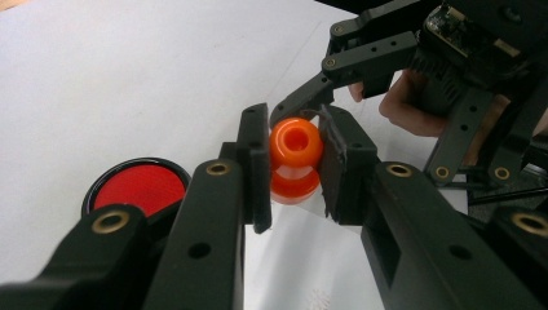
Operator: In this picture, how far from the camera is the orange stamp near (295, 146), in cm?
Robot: Maybe 11 centimeters.
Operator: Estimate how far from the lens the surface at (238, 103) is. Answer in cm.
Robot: It's about 27 centimeters away.
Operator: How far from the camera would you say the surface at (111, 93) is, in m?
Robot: Looks like 0.25 meters.
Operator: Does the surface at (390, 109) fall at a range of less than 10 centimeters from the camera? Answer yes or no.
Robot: No.
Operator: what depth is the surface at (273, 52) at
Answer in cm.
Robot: Depth: 33 centimeters.
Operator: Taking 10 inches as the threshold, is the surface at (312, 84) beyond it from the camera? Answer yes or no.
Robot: No.
